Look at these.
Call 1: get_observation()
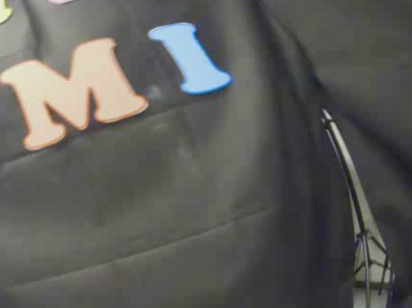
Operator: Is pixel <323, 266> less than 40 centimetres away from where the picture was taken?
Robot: no
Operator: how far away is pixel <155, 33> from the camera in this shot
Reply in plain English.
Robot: The camera is 97.9 centimetres from pixel <155, 33>.
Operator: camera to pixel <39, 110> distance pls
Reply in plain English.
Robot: About 79.8 centimetres from the camera.
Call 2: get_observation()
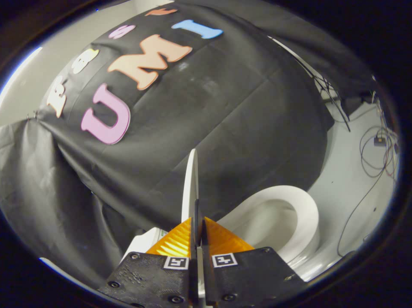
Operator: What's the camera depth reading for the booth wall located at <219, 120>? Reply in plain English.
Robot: 55.9 centimetres.
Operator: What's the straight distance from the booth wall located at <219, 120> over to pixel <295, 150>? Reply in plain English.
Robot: Approximately 41.5 centimetres.
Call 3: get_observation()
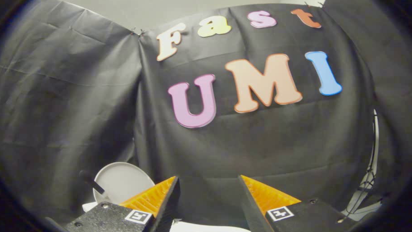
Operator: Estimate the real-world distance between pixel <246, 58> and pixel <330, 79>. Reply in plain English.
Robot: Around 54.0 centimetres.
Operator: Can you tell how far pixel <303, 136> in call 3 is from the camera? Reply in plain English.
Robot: The depth is 58.0 centimetres.
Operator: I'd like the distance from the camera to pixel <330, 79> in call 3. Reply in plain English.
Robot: I'd estimate 56.7 centimetres.
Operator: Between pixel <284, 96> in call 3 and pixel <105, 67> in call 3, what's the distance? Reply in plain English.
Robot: Roughly 117.9 centimetres.
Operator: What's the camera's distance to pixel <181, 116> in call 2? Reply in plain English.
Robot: 55.5 centimetres from the camera.
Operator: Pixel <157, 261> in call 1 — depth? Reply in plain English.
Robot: The camera is 72.0 centimetres from pixel <157, 261> in call 1.
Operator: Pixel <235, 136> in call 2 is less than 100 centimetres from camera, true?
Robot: yes
